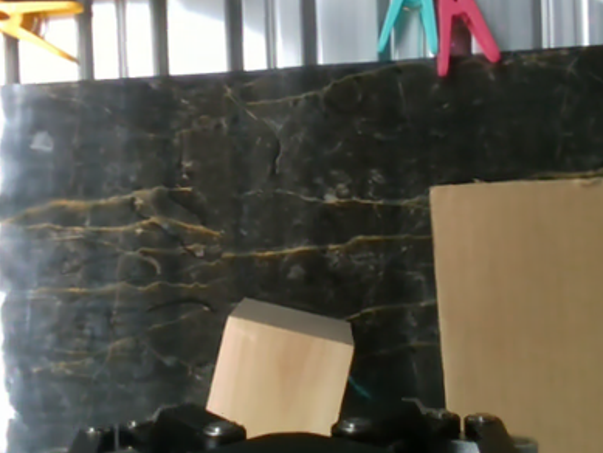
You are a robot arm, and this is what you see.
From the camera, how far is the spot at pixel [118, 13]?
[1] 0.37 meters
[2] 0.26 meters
[1] 0.37 meters
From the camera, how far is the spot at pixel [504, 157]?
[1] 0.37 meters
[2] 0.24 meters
[1] 0.37 meters
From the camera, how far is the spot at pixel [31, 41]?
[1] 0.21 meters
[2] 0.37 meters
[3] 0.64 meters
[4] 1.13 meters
[2] 0.37 meters
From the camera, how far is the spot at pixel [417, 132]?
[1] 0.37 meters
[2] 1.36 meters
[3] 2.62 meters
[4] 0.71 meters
[1] 0.37 meters
